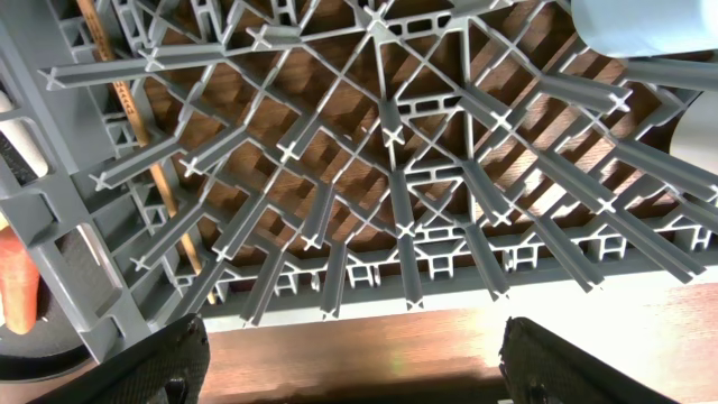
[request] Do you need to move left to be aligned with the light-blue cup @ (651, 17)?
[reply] No.
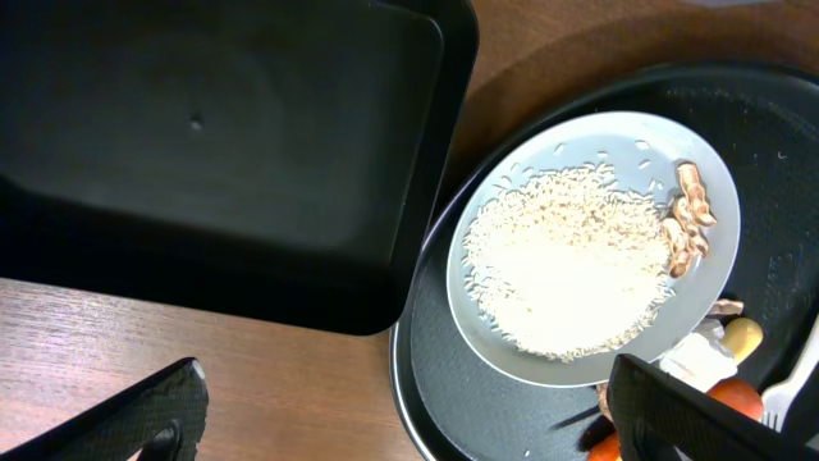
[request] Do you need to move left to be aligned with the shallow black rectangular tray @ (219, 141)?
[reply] Yes.
